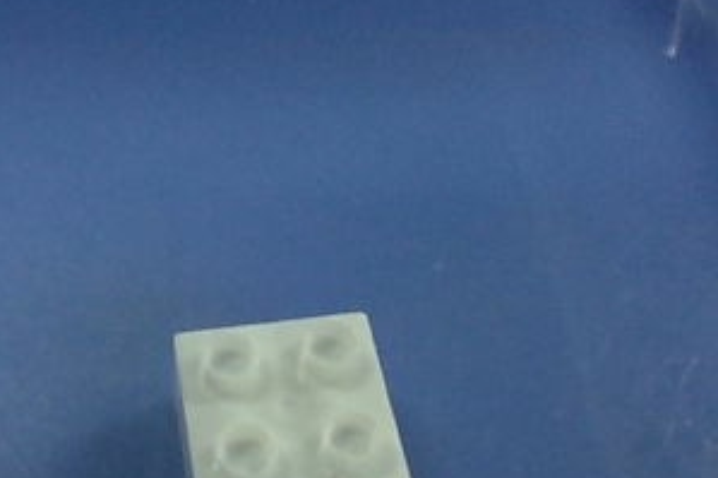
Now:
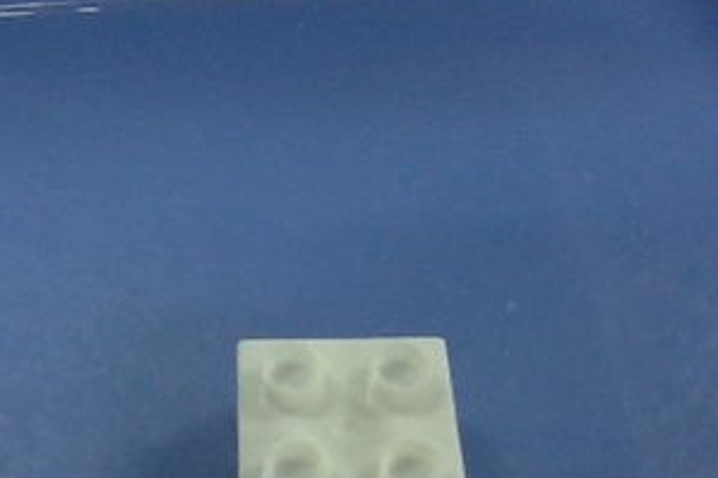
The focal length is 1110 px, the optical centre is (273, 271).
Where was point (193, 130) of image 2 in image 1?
[147, 99]
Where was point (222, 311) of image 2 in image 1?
[179, 269]
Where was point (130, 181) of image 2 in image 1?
[86, 145]
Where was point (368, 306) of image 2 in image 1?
[306, 266]
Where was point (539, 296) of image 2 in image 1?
[465, 260]
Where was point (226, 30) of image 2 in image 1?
[183, 4]
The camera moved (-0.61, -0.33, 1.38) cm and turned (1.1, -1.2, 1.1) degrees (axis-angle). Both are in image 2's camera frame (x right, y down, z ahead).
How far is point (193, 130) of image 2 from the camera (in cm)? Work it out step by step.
Match in image 1: (147, 99)
Lens distortion: small
Without the rotation = (147, 99) rotated by (-1.1, 1.2, -1.1) degrees = (168, 123)
Parallax in x = 168 - 193 = -25 px
Pixels from centre = 168 - 273 = -105 px
Depth = (focal length * move right - pixels from centre * move ahead) / parallax = (1110 * (-0.61) - (-105) * 1.38) / (-25) = (-677.1 - (-144.9)) / (-25) = -532.2 / (-25) = 21.3 cm
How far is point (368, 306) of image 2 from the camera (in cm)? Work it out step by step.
Match in image 1: (306, 266)
Lens distortion: small
Without the rotation = (306, 266) rotated by (-1.1, 1.2, -1.1) degrees = (329, 286)
Parallax in x = 329 - 368 = -39 px
Pixels from centre = 329 - 273 = 56 px
Depth = (focal length * move right - pixels from centre * move ahead) / parallax = (1110 * (-0.61) - 56 * 1.38) / (-39) = (-677.1 - 77.28) / (-39) = -754.38 / (-39) = 19.3 cm
